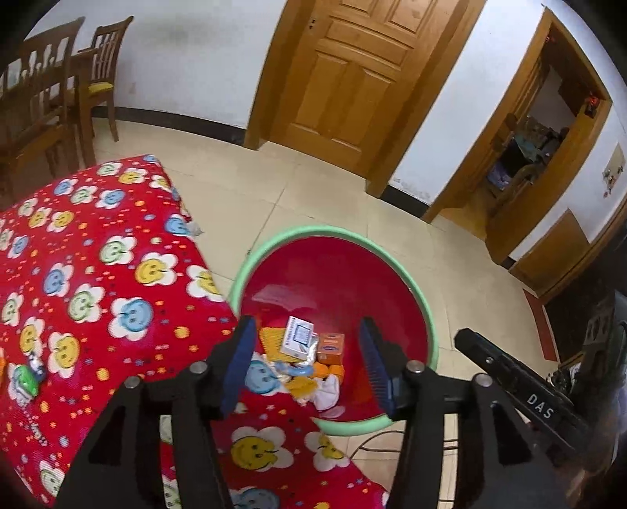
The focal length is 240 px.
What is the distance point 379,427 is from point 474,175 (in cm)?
227.5

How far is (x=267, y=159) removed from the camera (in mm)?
1437

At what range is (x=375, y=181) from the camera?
1487mm

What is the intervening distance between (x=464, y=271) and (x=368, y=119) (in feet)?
3.923

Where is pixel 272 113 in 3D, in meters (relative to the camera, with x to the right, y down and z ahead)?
(-0.258, -0.994, 1.417)

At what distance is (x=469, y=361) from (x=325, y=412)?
3.206ft

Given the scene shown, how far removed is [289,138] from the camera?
1.561 m

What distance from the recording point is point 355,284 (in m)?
0.366

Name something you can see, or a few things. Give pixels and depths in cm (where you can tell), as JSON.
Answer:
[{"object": "flowered tablecloth", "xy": [118, 251], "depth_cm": 16.9}, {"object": "small green wrapper", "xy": [26, 382]}, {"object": "red basin", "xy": [396, 260]}]

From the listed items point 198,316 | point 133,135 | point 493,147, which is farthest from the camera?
point 493,147

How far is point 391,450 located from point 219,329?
81.0cm

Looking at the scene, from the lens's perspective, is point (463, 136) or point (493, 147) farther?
point (493, 147)

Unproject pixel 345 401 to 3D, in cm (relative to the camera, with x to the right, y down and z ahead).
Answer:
(5.7, 23.3, 34.2)

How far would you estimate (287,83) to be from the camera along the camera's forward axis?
4.181ft

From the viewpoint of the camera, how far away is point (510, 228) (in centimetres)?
157.0

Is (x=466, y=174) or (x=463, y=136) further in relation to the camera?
(x=466, y=174)

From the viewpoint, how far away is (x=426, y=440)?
45 millimetres

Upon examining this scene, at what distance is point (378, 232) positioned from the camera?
4.287 feet
